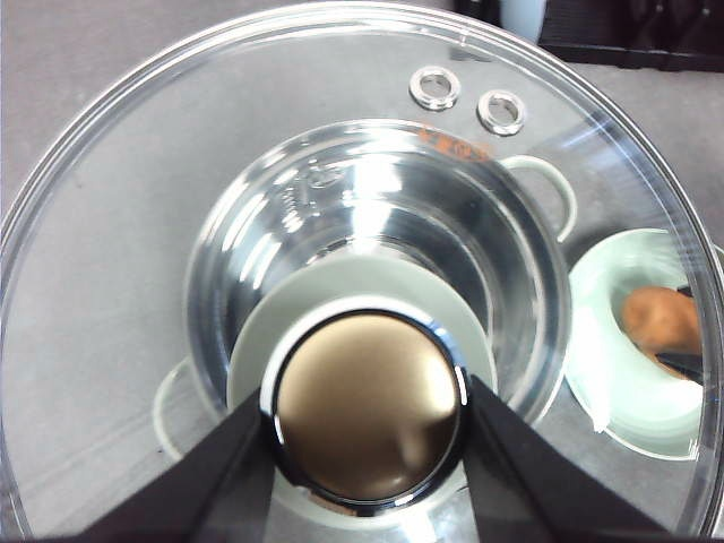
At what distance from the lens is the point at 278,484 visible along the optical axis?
0.395ft

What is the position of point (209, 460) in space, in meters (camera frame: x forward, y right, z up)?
(0.088, -0.028, -0.032)

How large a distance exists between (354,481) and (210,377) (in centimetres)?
20.8

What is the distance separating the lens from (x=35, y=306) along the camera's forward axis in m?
0.435

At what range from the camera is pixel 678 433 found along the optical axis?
0.444 metres

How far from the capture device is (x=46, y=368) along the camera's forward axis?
42.7cm

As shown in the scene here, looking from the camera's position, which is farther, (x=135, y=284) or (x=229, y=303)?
(x=135, y=284)

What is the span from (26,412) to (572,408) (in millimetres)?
456

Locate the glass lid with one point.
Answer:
[341,137]

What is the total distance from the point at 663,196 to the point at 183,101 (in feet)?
1.475

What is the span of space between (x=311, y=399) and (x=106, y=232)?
16.79 inches

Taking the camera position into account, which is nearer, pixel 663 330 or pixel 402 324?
pixel 402 324

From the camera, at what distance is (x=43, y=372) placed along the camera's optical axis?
1.398 feet

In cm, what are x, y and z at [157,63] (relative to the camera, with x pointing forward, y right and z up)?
(15.8, -6.7, 6.3)

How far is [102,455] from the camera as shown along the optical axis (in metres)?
0.415

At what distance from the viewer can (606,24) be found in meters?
0.543

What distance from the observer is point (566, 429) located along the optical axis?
0.447 m
